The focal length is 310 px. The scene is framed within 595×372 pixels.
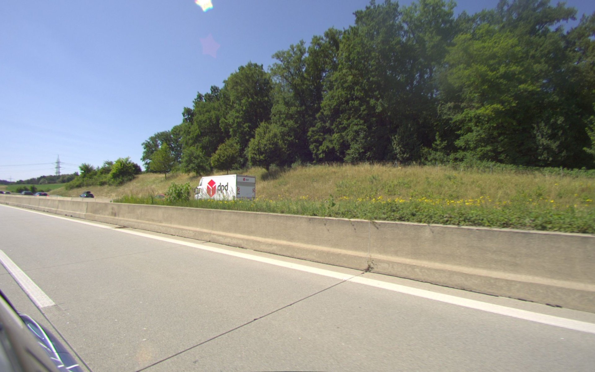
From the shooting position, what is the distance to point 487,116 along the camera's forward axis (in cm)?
3859

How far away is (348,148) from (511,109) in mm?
23403

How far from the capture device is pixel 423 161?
44.5 metres

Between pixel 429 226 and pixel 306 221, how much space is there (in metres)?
2.52

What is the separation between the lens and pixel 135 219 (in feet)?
40.9

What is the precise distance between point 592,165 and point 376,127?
28006mm

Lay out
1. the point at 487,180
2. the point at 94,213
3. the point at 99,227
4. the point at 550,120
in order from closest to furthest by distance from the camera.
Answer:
the point at 99,227 → the point at 94,213 → the point at 487,180 → the point at 550,120

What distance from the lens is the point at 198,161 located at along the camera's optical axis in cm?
6636

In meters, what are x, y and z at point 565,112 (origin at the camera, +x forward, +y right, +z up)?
(36.39, 32.07, 8.27)

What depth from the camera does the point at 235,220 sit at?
8.25 metres

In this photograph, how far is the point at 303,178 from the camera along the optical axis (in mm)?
44144

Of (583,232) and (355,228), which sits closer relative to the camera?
(583,232)

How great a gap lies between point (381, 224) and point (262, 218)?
10.2ft

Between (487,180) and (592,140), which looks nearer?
(487,180)

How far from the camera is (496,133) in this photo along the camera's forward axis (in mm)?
42578

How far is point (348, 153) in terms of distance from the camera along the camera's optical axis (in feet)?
174

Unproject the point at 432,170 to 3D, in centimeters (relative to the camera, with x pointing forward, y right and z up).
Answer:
(3459, 1564, 155)

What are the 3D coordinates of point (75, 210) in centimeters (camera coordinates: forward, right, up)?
(1795, -1264, -144)

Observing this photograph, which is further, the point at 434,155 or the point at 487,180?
the point at 434,155

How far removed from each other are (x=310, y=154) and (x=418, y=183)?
112 feet

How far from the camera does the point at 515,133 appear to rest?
133ft

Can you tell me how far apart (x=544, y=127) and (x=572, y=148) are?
3.77m

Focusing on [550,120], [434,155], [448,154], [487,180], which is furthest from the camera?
[448,154]
